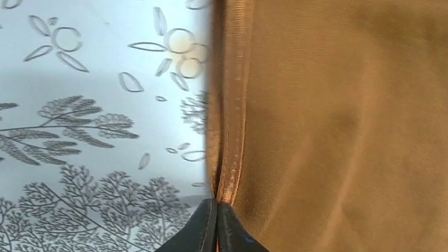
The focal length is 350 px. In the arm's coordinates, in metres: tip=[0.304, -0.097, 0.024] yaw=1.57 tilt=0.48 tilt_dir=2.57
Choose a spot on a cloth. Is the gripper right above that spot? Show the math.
Cloth: at (362, 98)
Spot straight below the gripper: (215, 207)
Gap right in the image ≈ 0.067 m
Gap up in the image ≈ 0.041 m
Image right, in the arm's axes = (cos(yaw), sin(yaw)) = (cos(1.57), sin(1.57)) = (0.001, 1.000)
Image up, in the arm's axes = (-sin(yaw), cos(yaw)) = (-1.000, 0.001)
Move = gap right × image right + gap up × image up = 0.067 × (0.001, 1.000) + 0.041 × (-1.000, 0.001) = (-0.041, 0.067) m
New position = tip + move = (0.304, -0.097) + (-0.041, 0.067) = (0.263, -0.030) m
Length of the move = √((-0.041)² + 0.067²) = 0.079 m
Lined up (within 0.02 m)? 0.079 ≥ 0.02, so no
